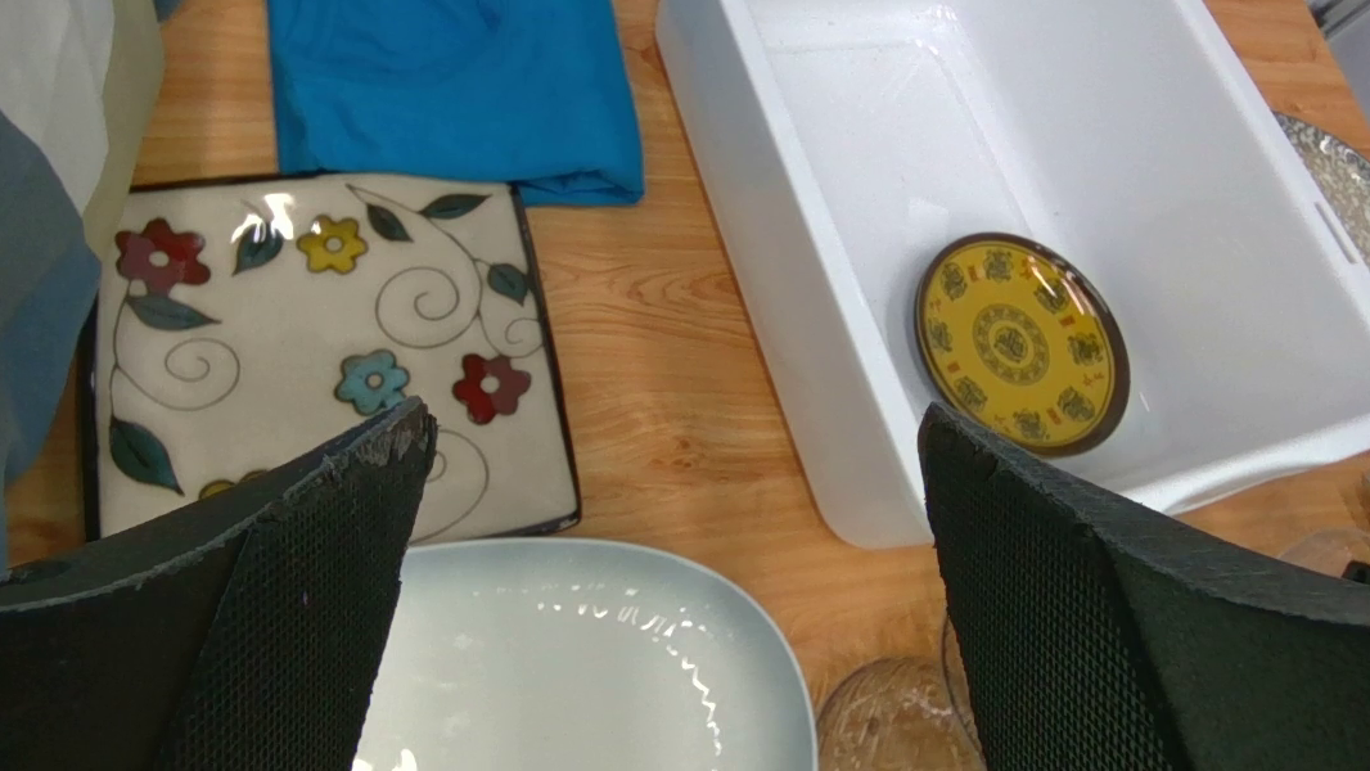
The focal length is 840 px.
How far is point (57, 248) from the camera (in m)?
0.321
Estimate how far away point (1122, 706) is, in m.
0.081
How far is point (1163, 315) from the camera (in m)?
0.523
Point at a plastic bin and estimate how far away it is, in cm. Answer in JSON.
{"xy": [927, 77], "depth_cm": 62.5}
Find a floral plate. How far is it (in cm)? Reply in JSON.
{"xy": [325, 328], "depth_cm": 43.2}
